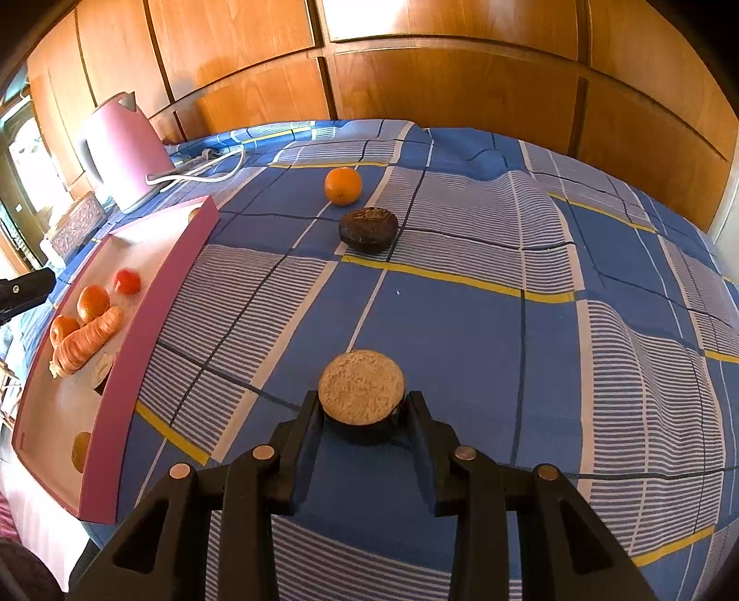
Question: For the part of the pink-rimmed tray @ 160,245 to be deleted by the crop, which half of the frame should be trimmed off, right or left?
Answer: left

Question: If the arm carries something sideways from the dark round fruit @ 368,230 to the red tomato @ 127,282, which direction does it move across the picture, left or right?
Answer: left

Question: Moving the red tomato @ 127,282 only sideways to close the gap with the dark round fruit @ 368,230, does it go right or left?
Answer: right

